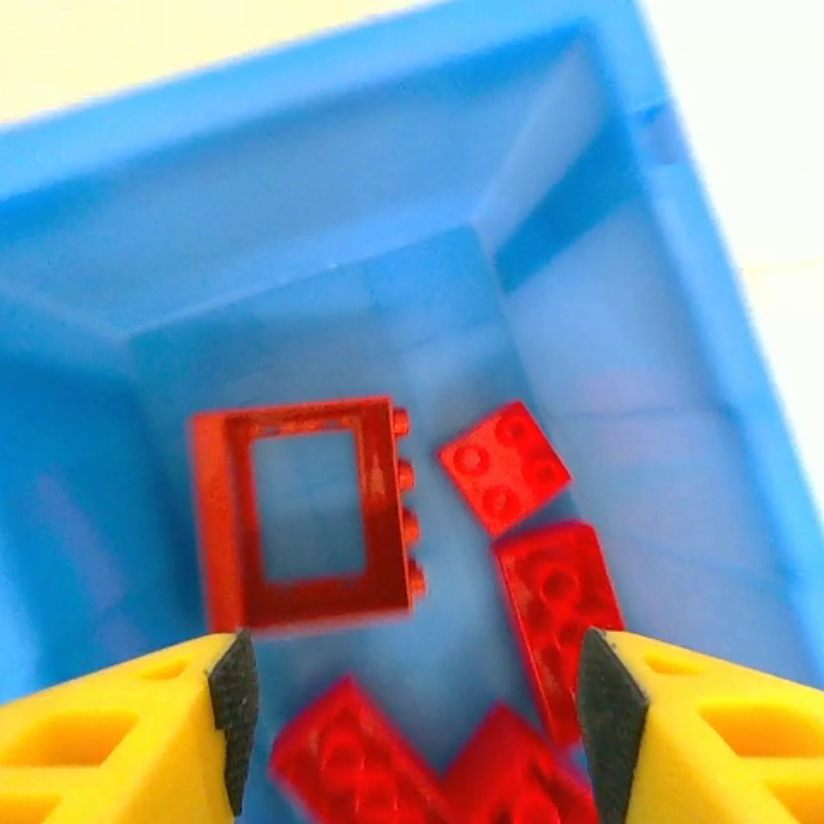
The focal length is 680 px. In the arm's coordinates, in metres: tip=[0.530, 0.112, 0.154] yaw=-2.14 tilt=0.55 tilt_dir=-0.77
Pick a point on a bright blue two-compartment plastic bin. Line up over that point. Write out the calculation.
Bright blue two-compartment plastic bin: at (672, 292)
Spot straight below the gripper: (368, 553)
Offset right in the picture: about 0.056 m
Offset up in the picture: about 0.062 m
Picture right, in the arm's axes = (cos(yaw), sin(yaw)) = (cos(-2.14), sin(-2.14)) = (-0.539, -0.842)
Picture up, in the arm's axes = (-sin(yaw), cos(yaw)) = (0.842, -0.539)
Move = offset right * picture right + offset up * picture up = 0.056 * (-0.539, -0.842) + 0.062 * (0.842, -0.539) = (0.022, -0.081) m
New position = tip + move = (0.530, 0.112) + (0.022, -0.081) = (0.552, 0.031) m
Length of the move = sqrt(0.022^2 + (-0.081)^2) = 0.084 m
Lined up to begin with (within 0.02 m)? 0.084 >= 0.02, so no
